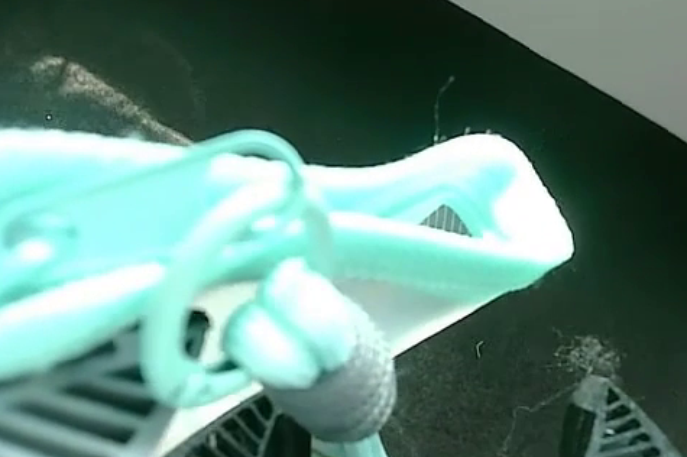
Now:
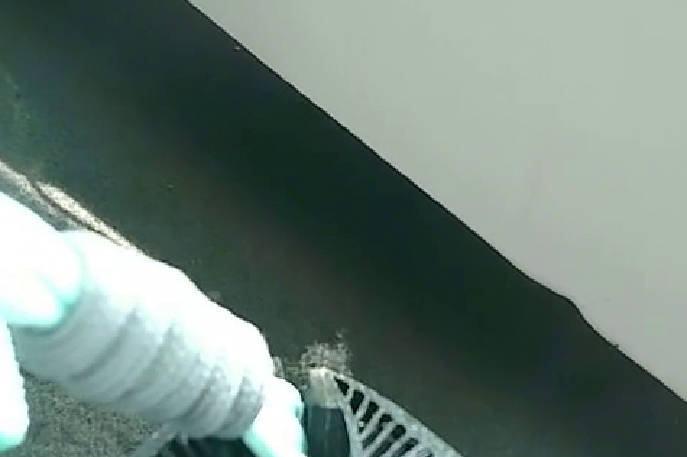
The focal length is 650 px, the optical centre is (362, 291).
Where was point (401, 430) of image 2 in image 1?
on the gripper
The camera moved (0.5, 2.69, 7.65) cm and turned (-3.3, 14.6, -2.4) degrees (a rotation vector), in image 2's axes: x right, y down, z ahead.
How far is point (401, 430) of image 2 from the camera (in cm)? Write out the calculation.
Same point in image 1: it moves with the camera, so can't triangulate
Depth ≈ 10.9 cm
